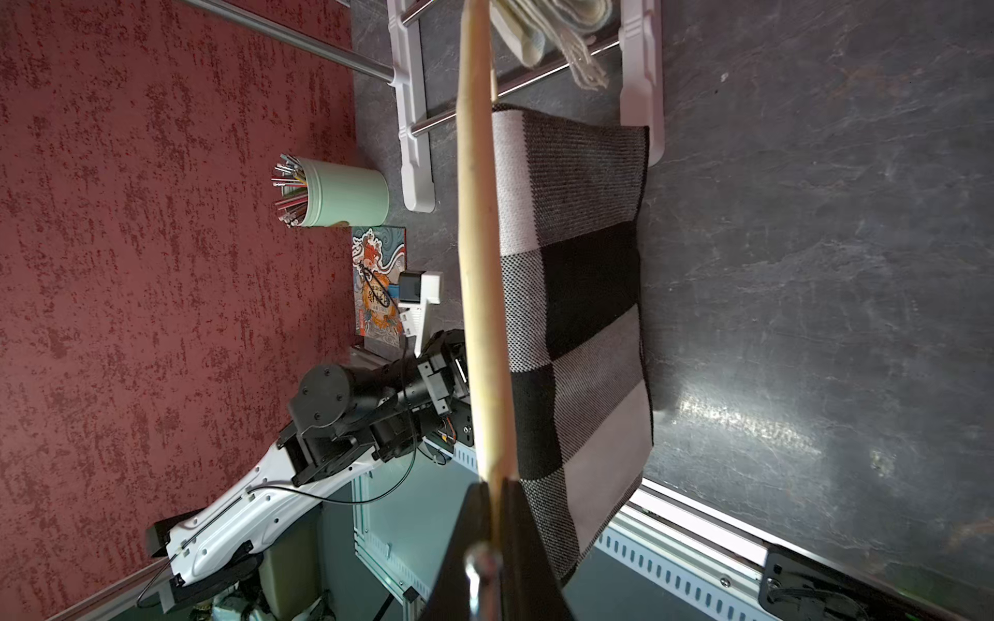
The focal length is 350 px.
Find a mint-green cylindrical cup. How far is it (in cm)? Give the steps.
Position in the image: (347, 190)
Endpoints: (307, 192), (388, 192)
Size in pixels = 388 - 307 = 81 px
True size ≈ 14.7 cm
Depth = focal length * true size / size in pixels = 350 * 14.7 / 81 = 63.5 cm
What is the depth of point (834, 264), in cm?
31.1
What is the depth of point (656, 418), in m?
0.42
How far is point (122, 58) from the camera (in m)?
0.51
